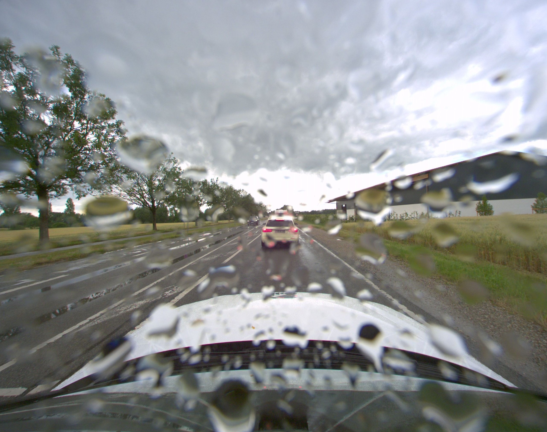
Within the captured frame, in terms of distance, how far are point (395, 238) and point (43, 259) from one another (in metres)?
19.0

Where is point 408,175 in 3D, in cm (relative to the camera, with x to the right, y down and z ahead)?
(2090, -615, 3164)

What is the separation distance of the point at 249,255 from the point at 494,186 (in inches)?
1720

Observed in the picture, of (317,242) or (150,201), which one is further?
(150,201)

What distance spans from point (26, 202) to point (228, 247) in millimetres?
19338

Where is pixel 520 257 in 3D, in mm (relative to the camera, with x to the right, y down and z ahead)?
(7467, 1227, 6122)

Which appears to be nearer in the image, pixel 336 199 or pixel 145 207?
pixel 145 207

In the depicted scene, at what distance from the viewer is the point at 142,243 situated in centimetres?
1546

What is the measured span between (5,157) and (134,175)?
13.5m

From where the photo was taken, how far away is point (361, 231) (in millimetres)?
18855

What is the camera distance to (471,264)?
6.37 metres

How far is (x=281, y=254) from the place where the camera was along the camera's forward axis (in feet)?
27.3

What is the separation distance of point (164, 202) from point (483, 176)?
49.5 meters

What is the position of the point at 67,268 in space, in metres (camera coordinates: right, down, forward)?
(-7.25, 1.84, 7.43)

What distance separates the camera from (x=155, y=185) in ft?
89.3

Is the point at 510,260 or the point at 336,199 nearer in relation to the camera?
the point at 510,260

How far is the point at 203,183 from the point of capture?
4338 cm

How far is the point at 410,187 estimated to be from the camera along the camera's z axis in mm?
37796

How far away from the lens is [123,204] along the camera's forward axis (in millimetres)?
25632

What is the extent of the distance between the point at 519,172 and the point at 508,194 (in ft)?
12.8

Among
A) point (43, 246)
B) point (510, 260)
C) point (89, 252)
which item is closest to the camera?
point (510, 260)

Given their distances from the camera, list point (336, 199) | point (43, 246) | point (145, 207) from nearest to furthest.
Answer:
point (43, 246) → point (145, 207) → point (336, 199)

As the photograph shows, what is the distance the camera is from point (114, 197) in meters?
27.8
